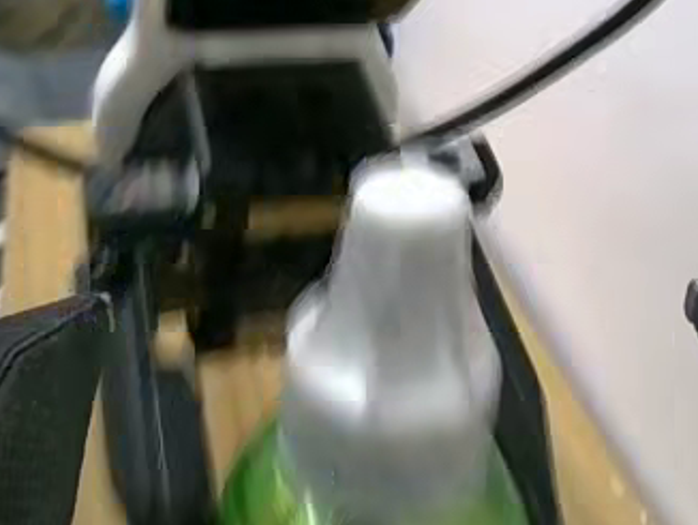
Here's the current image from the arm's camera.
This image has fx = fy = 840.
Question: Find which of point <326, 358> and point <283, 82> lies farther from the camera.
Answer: For point <326, 358> versus point <283, 82>, the deeper object is point <283, 82>.

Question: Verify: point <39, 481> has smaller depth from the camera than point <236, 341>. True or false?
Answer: true

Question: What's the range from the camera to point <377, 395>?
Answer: Measured from the camera, point <377, 395> is 3.8 in away.

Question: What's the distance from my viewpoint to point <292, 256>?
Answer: The z-distance from the camera to point <292, 256> is 5.9 in.

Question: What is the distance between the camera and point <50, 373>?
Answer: The distance from the camera to point <50, 373> is 3.3 in.

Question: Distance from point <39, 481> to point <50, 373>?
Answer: The distance from point <50, 373> to point <39, 481> is 0.4 in.

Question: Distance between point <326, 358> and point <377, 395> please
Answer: The straight-line distance between point <326, 358> and point <377, 395> is 0.3 in.

